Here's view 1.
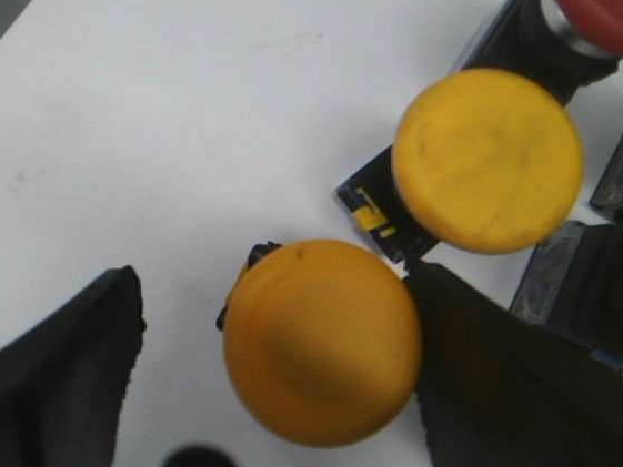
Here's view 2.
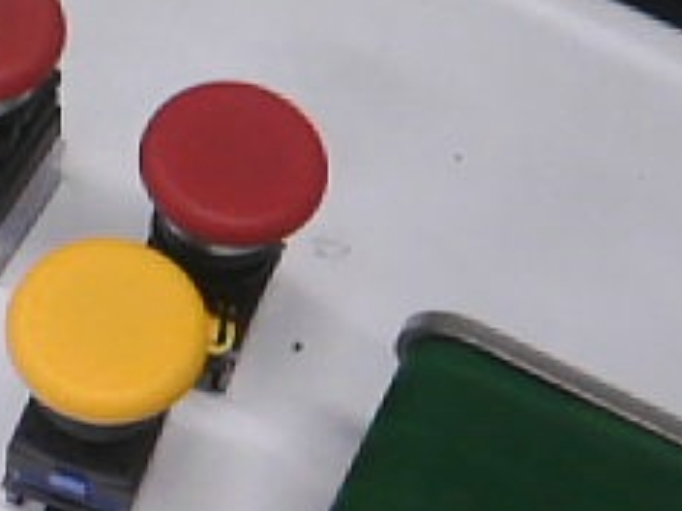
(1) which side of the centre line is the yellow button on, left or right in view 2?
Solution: Left
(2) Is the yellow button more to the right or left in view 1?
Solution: Right
